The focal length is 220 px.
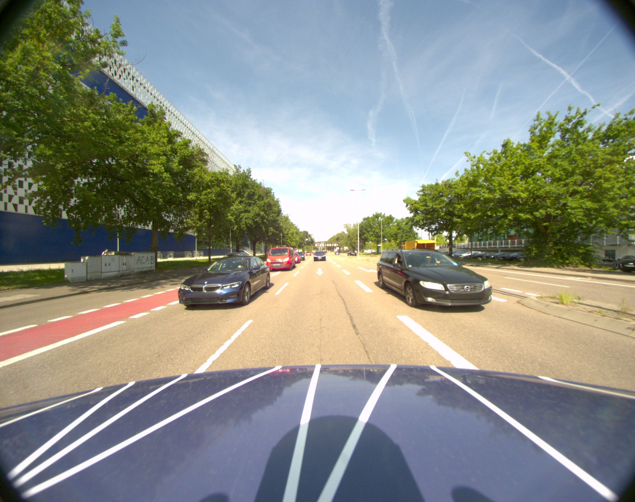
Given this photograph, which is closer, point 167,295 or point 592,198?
point 167,295

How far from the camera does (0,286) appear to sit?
32.4 feet

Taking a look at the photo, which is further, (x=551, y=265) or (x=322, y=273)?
(x=551, y=265)

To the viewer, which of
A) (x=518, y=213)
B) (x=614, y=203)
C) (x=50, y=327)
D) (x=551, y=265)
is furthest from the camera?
(x=518, y=213)

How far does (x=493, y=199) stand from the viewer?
18.7m

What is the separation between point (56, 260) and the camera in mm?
23813

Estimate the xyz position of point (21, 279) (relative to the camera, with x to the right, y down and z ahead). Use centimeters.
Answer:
(-1655, 142, 1243)

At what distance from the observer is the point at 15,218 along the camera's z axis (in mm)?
20572

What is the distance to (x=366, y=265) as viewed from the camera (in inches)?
826

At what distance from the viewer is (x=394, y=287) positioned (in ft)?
23.1

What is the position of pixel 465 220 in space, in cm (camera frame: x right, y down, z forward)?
(1531, -339, 2331)

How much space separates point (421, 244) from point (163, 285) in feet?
83.3

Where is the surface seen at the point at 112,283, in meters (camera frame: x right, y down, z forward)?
(-11.86, 1.73, 12.79)

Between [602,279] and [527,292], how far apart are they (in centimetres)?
828

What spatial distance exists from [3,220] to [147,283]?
1940cm

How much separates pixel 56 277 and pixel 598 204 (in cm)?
3669

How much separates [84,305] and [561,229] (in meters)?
31.8

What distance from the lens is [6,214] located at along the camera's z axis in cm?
1999

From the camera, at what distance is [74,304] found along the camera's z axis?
323 inches

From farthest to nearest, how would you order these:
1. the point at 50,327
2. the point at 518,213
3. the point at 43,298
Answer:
the point at 518,213, the point at 43,298, the point at 50,327

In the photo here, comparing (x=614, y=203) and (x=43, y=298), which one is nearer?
(x=43, y=298)

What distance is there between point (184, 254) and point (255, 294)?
151 ft

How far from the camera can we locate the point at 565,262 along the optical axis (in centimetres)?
1791
